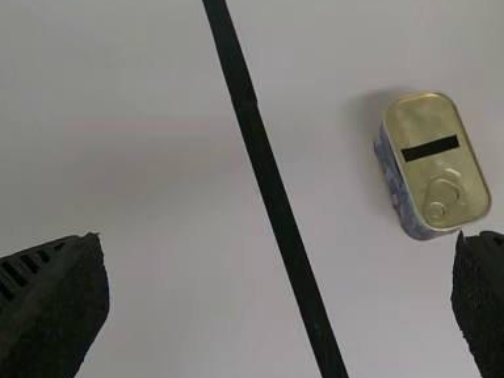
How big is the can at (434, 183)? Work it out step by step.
Physical span ~ 10.2 cm
Edges: (401, 97), (453, 231)
Apparent span = sqrt((453 - 401)**2 + (231 - 97)**2) = 144 px
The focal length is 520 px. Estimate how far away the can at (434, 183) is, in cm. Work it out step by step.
Distance from the camera = focal length * physical span / apparent span = 520 * 10.2 / 144 = 36.8 cm
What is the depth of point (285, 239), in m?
0.383
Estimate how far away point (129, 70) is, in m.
0.405
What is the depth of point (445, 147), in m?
0.365
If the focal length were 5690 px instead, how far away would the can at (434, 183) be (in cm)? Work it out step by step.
Distance from the camera = focal length * physical span / apparent span = 5690 * 10.2 / 144 = 403.0 cm
